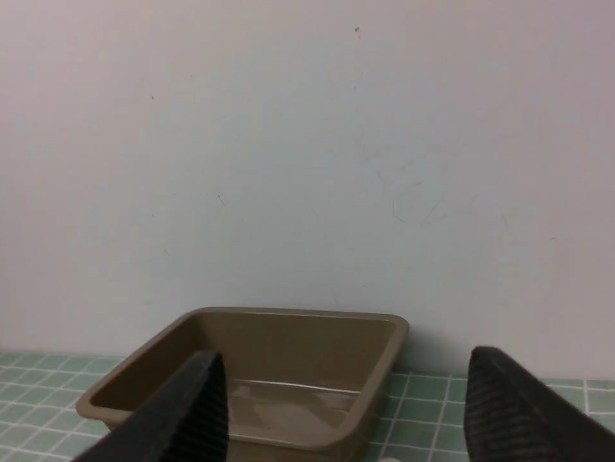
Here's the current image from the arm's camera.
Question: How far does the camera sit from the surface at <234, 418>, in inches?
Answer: Approximately 27.8 in.

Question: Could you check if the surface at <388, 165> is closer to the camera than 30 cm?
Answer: no

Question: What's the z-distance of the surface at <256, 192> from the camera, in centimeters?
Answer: I'd estimate 73.3 cm.

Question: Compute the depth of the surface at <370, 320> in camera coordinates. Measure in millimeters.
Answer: It's about 679 mm away.

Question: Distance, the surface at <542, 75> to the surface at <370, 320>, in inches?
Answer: Close to 12.6 in.

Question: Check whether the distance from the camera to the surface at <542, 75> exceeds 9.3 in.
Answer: yes

